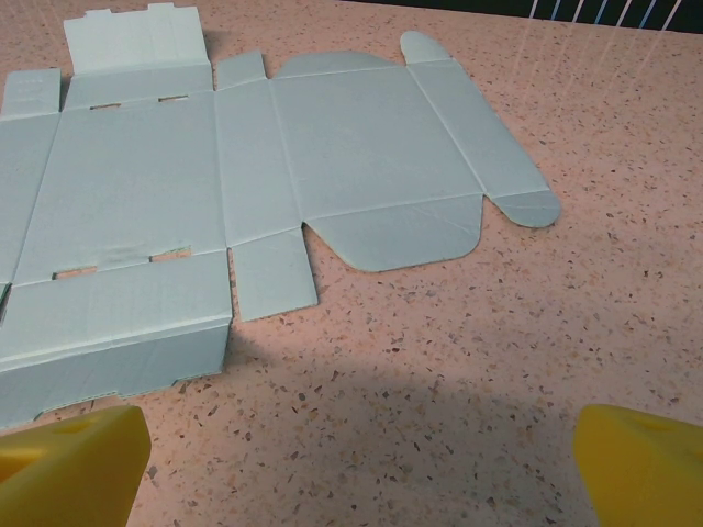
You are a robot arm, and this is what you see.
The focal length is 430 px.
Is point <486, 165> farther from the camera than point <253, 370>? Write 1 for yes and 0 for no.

1

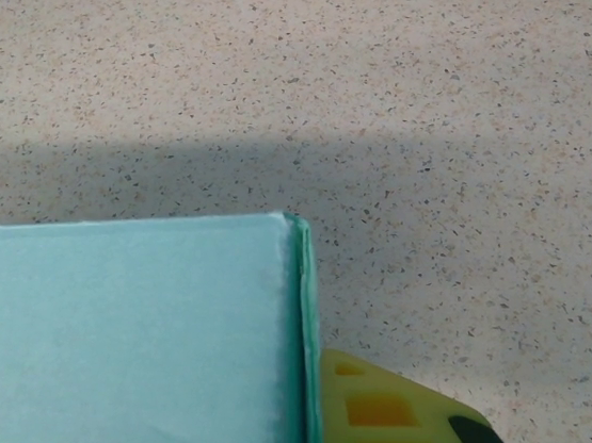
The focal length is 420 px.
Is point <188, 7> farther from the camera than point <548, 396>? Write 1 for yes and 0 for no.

1

